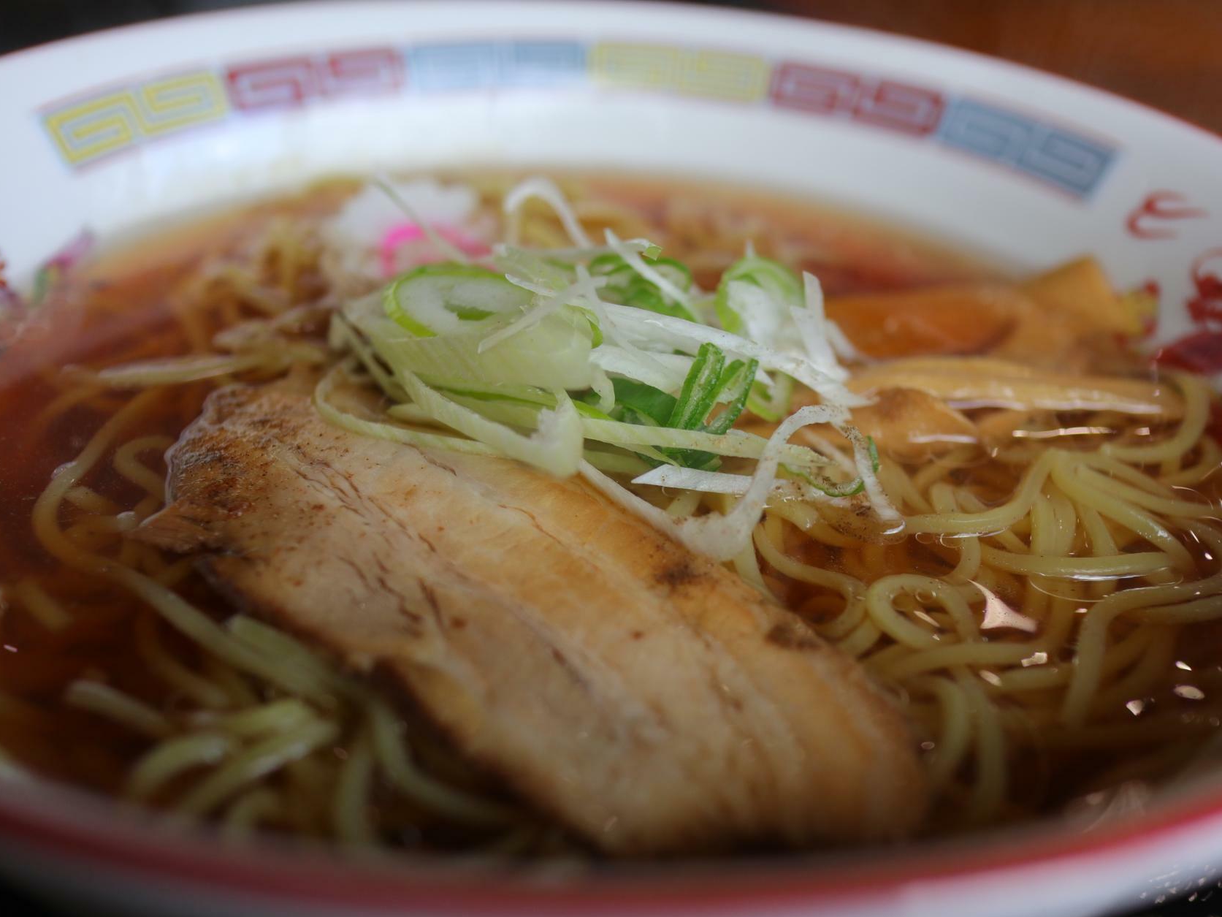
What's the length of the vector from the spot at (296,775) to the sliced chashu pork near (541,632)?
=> 29 mm or so.
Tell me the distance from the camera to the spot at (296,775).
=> Around 125 mm.
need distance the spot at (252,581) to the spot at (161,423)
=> Somewhere around 40 mm.
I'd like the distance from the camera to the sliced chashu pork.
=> That's 132 mm.
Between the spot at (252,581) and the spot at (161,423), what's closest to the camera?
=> That would be the spot at (252,581).
